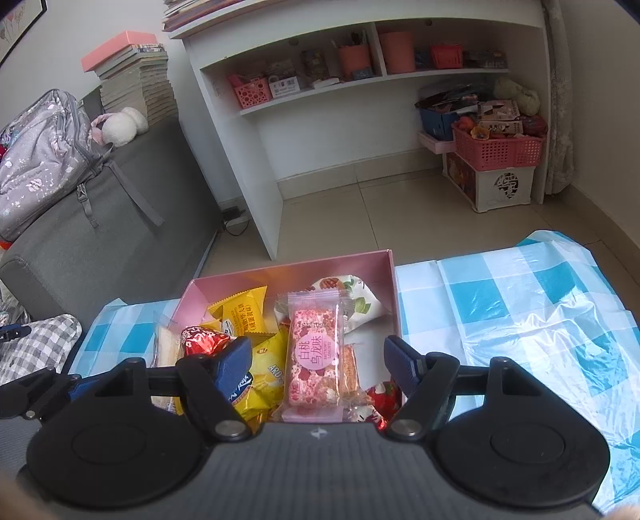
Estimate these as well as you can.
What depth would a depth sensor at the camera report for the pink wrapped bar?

19 centimeters.

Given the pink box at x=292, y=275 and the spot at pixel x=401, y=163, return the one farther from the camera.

The spot at pixel x=401, y=163.

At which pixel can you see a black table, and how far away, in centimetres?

Black table not found.

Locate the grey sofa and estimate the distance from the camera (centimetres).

x=120, y=239, 59 centimeters

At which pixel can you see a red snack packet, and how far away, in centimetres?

x=200, y=340, 24 centimeters

